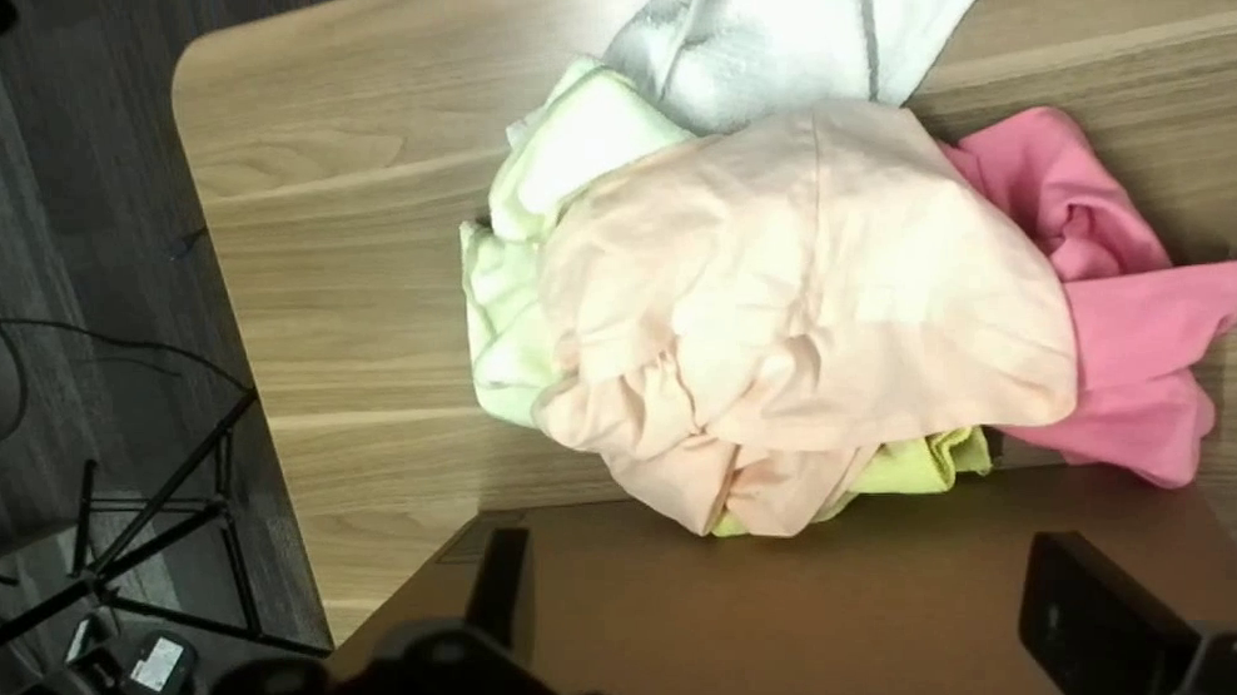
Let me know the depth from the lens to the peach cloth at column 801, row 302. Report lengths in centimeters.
47.3 centimetres.
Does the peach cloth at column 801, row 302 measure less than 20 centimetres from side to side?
No.
